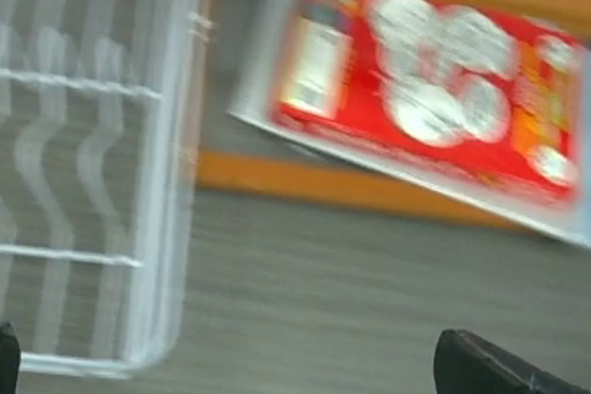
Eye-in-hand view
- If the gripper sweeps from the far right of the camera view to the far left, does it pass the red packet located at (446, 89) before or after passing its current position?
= before
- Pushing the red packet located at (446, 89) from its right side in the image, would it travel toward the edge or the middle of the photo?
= the middle
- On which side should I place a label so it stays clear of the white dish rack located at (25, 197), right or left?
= right
